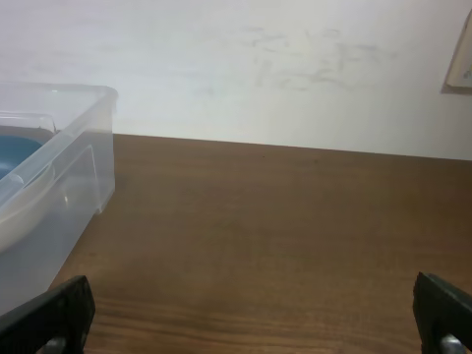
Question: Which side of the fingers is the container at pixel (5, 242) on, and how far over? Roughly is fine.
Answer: Left: 17 centimeters

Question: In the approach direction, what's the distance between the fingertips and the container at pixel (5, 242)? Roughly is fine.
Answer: 11 centimeters

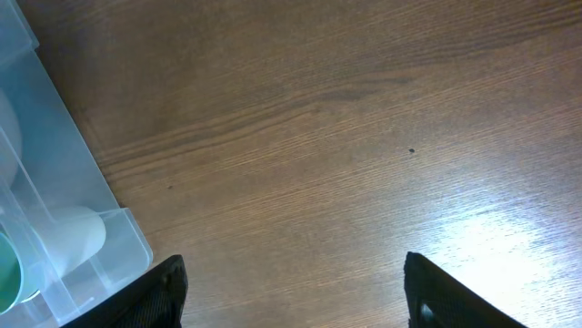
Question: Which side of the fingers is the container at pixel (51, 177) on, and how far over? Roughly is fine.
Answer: Left: 28 centimeters

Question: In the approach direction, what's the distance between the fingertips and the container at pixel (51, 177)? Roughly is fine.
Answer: 23 centimeters

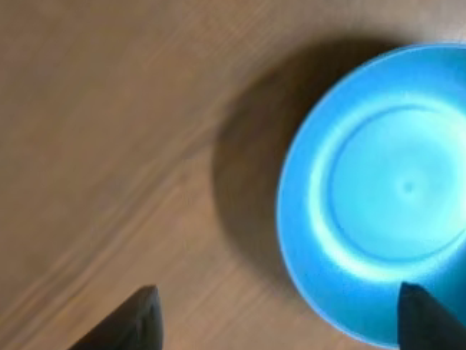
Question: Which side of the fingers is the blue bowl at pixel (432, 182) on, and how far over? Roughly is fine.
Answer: Right: 12 centimeters

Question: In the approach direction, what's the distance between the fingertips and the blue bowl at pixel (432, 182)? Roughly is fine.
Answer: 22 centimeters

